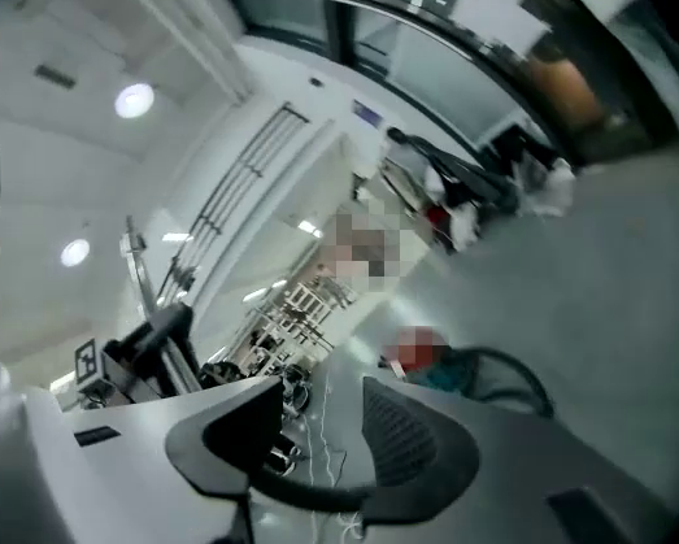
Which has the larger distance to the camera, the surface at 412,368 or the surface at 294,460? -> The surface at 294,460 is deeper.
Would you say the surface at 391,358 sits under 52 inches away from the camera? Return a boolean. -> true
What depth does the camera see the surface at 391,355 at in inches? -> Its depth is about 37.7 inches.
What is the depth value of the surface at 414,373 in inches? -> I'd estimate 33.9 inches.
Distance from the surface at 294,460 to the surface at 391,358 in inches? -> They're about 66.2 inches apart.
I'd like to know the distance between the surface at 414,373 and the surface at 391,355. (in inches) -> It comes to 5.9 inches.
